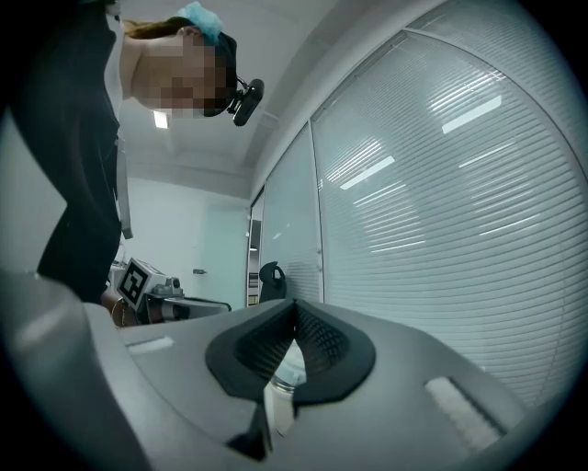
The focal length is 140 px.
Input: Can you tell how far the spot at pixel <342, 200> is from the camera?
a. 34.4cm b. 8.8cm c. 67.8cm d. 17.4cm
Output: c. 67.8cm
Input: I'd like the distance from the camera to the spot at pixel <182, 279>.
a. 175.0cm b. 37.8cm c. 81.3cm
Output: a. 175.0cm
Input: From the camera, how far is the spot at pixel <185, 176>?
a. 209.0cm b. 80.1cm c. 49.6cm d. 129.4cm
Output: a. 209.0cm
